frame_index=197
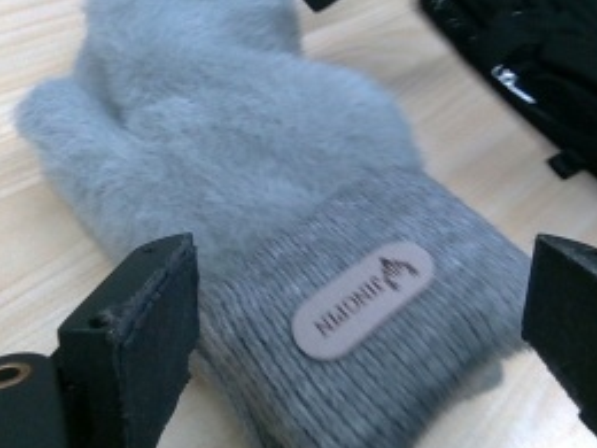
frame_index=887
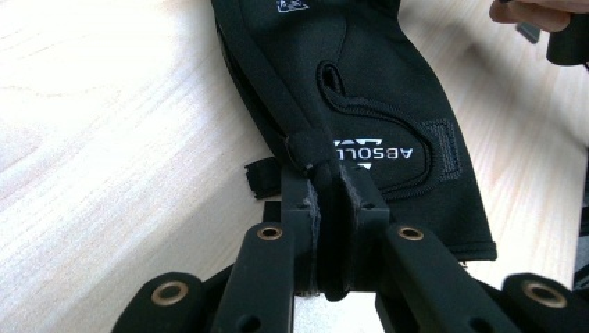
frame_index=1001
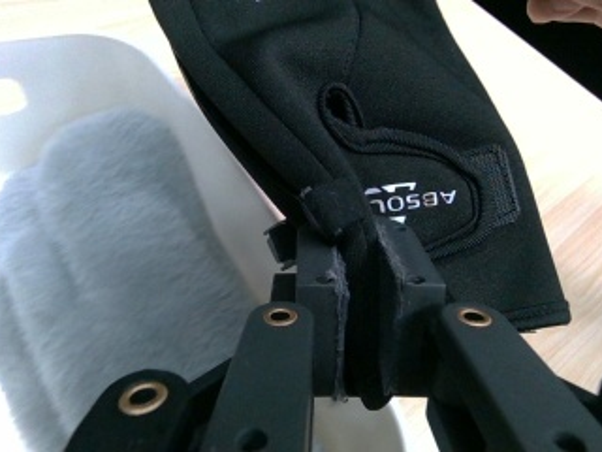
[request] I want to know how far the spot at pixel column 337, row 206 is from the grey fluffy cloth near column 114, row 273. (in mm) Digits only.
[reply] 137
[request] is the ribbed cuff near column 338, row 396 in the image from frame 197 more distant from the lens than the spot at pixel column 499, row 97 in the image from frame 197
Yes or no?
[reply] no
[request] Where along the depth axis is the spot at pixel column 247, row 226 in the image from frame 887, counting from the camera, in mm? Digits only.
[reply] 115
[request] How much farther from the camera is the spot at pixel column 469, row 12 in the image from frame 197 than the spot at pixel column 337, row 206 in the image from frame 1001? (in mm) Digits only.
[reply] 201
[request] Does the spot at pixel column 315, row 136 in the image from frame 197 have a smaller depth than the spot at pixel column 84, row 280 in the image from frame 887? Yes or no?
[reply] no
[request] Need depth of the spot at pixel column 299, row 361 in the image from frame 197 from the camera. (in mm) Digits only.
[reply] 116
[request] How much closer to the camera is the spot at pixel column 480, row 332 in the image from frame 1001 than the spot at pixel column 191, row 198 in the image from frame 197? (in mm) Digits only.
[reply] 83
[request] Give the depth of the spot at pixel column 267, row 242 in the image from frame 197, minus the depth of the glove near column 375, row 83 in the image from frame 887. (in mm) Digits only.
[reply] 25
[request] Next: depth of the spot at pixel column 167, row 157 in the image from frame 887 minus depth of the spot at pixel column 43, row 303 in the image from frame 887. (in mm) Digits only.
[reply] 27
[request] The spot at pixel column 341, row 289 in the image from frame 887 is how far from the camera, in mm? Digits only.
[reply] 85
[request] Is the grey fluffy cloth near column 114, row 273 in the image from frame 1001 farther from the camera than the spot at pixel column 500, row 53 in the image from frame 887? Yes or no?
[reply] no
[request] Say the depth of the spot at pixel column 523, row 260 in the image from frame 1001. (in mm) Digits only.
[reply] 108
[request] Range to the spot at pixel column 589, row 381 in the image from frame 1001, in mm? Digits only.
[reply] 281
